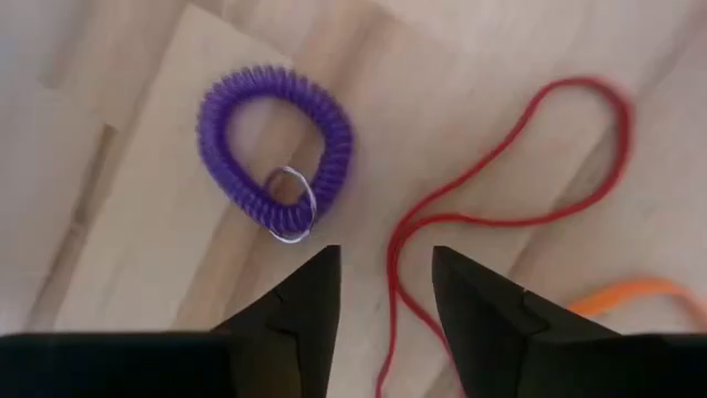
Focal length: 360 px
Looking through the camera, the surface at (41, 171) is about 5.2 inches away.
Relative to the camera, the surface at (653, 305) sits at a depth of 4.3 inches.
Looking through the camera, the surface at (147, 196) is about 5.0 inches away.
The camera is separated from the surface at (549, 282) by 4.4 inches.
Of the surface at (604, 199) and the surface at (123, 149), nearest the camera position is the surface at (604, 199).
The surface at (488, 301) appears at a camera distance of 2.7 inches.
